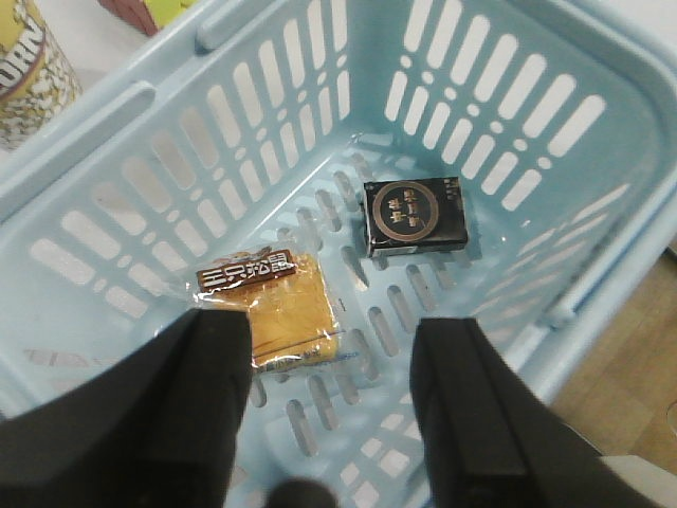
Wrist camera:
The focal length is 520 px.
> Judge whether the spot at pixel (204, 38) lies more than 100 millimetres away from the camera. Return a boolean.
True
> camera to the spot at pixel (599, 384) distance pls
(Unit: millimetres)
1137 millimetres
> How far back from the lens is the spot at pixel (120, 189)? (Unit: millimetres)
268 millimetres
